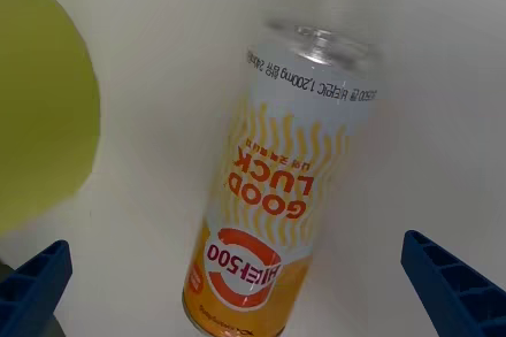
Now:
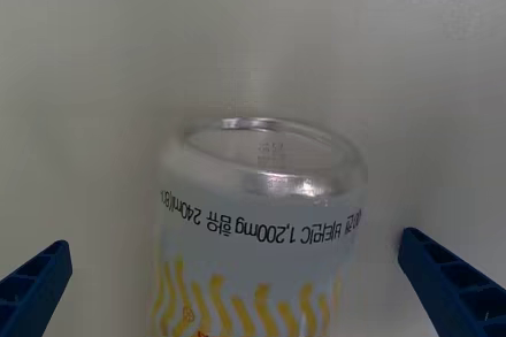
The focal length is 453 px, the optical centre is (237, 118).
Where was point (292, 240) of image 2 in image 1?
[312, 90]
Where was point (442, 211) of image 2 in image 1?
[448, 128]
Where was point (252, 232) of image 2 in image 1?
[289, 79]
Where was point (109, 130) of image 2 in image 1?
[229, 25]
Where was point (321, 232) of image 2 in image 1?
[332, 91]
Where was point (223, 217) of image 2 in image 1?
[275, 67]
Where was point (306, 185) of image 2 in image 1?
[330, 61]
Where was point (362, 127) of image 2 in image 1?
[401, 52]
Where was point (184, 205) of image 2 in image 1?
[256, 58]
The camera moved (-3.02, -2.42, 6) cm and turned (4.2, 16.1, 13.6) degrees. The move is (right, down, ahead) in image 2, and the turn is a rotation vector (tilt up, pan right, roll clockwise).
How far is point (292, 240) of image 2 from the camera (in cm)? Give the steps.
Same point in image 1: (312, 90)
Lens distortion: small
With the camera's turn undone = (312, 90) rotated by (-4.2, -16.1, -13.6) degrees = (180, 122)
Shift in y = 122 - 240 = -118 px
Pixels from centre = 122 - 118 = 4 px
Depth = (focal length × move down - pixels from centre × move ahead) / shift = (453 × (-2.42) - 4 × 6) / (-118) = (-1096.26 - 24) / (-118) = -1120.26 / (-118) = 9.5 cm
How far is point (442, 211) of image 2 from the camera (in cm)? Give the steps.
Same point in image 1: (448, 128)
Lens distortion: small
With the camera's turn undone = (448, 128) rotated by (-4.2, -16.1, -13.6) degrees = (309, 127)
Shift in x = 309 - 442 = -133 px
Pixels from centre = 309 - 237 = 72 px
Depth = (focal length × move right - pixels from centre × move ahead) / shift = (453 × (-3.02) - 72 × 6) / (-133) = (-1368.06 - 432) / (-133) = -1800.06 / (-133) = 13.5 cm
